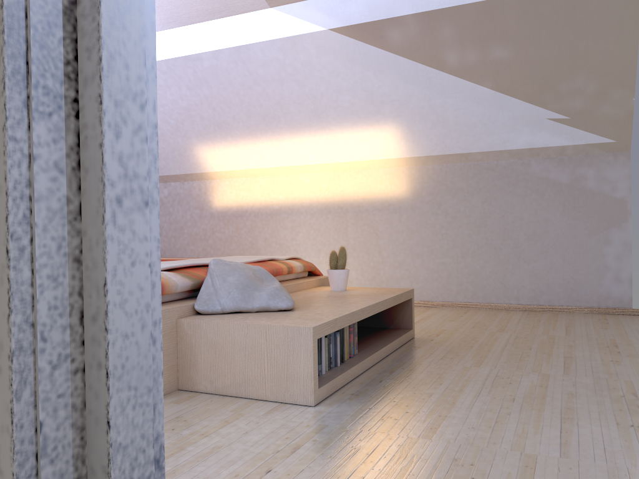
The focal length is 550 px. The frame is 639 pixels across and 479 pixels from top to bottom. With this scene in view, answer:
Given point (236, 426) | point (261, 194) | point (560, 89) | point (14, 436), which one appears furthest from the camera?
point (261, 194)

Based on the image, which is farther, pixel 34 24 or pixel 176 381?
pixel 176 381

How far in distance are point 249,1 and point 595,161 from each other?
2.90 m

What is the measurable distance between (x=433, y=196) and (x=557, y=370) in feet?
7.97

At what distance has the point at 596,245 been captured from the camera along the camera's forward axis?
14.1 ft

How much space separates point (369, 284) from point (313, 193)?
1021mm

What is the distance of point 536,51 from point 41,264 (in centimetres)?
398

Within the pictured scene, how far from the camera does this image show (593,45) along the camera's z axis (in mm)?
3720

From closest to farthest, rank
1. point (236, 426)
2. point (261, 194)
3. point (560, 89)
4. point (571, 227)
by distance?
1. point (236, 426)
2. point (560, 89)
3. point (571, 227)
4. point (261, 194)

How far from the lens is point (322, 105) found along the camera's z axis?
15.4 feet

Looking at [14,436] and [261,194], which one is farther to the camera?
[261,194]

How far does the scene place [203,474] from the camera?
1.53m

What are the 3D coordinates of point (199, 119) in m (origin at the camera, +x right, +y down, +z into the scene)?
(-1.13, -1.13, 5.21)

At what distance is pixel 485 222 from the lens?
4.63m

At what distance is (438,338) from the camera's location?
342cm

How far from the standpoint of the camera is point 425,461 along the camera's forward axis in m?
1.59

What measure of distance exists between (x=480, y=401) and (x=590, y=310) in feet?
8.57

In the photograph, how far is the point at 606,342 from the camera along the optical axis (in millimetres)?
3220

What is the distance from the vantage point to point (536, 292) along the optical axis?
4473mm

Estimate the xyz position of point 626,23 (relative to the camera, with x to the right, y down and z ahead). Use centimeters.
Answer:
(198, -139, 356)

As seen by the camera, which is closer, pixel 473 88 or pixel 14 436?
pixel 14 436

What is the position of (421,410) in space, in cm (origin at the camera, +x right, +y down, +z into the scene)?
(38, 63, 204)

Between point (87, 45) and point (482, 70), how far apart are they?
3.89 m
